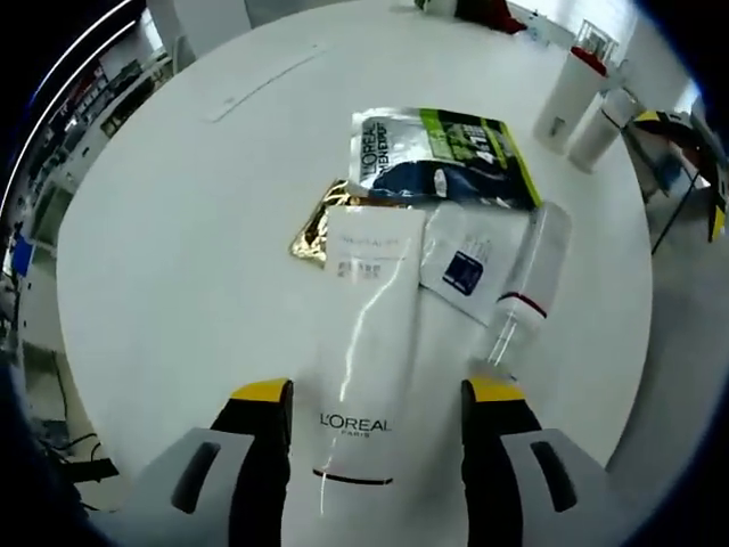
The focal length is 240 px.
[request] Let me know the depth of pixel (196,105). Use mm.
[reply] 242 millimeters
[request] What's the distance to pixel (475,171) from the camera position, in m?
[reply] 0.167 meters
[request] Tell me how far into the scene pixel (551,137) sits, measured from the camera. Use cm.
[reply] 17.2 centimeters
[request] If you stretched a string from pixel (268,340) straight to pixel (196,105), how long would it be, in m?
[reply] 0.398 meters
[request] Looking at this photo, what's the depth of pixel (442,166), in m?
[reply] 0.167 meters
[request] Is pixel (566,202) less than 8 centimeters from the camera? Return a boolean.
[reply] false
